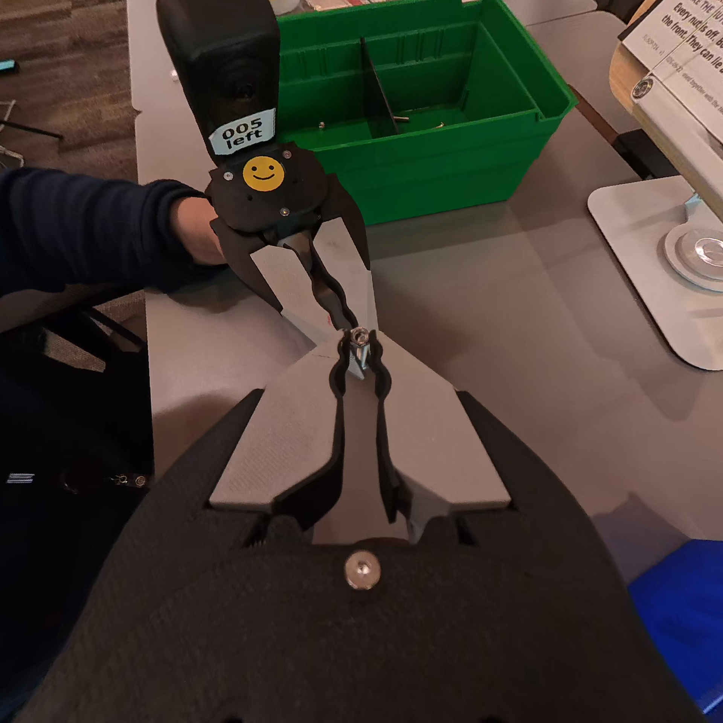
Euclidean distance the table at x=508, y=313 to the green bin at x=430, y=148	16.6 cm
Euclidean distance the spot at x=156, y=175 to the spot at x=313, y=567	50.4 cm
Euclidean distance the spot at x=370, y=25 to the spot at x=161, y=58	38.3 cm
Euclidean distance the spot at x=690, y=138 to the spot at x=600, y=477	25.1 cm
